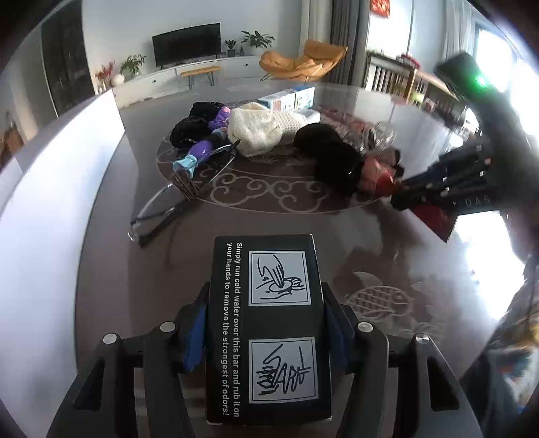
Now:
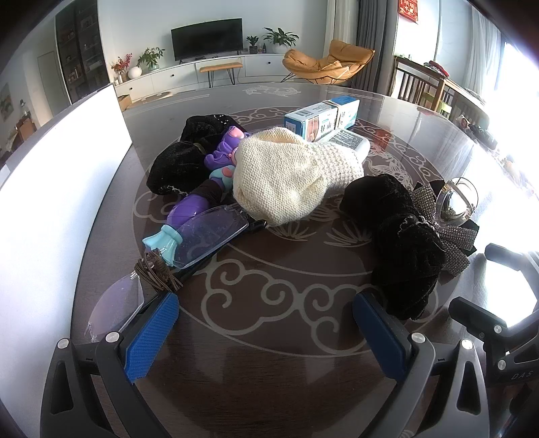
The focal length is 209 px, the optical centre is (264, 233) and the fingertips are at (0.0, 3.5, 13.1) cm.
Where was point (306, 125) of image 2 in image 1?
[271, 104]
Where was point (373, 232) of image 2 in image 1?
[317, 158]
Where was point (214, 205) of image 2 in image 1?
[216, 147]
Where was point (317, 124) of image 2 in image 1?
[280, 104]
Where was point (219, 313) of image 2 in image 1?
[221, 196]
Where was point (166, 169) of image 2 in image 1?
[184, 127]
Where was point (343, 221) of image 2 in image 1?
[297, 154]
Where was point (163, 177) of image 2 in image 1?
[183, 133]
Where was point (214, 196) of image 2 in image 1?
[216, 141]
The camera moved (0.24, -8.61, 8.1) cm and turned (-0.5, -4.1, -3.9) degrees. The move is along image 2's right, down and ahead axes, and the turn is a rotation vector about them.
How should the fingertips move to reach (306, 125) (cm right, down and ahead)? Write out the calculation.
Same point in image 1: (271, 104)
Lens distortion: too large to triangulate
Depth ~ 17.3 cm
Right of the camera ~ 3.9 cm
Down from the camera ~ -10.1 cm
Offset = (right, down, depth) - fingertips = (3.9, -10.1, 17.3) - (0.0, 3.5, 13.1) = (3.9, -13.6, 4.2) cm
Is that point where the fingertips would close? no
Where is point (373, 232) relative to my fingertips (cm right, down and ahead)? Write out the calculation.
Same point in image 1: (317, 158)
Lens distortion: too large to triangulate
Depth ~ 13.7 cm
Right of the camera ~ 7.9 cm
Down from the camera ~ 0.0 cm
Offset = (right, down, depth) - fingertips = (7.9, 0.0, 13.7) - (0.0, 3.5, 13.1) = (7.9, -3.5, 0.6) cm
Is that point where the fingertips would close? no
